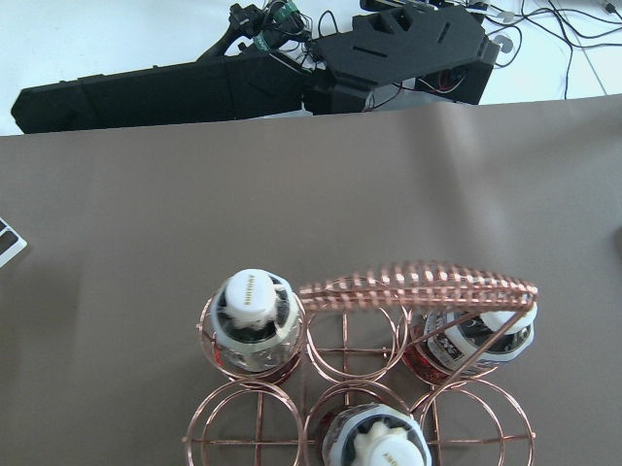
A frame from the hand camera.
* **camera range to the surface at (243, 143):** 601 millimetres
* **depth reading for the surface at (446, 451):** 443 millimetres
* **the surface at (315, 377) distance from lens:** 470 millimetres
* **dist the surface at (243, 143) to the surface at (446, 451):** 433 millimetres
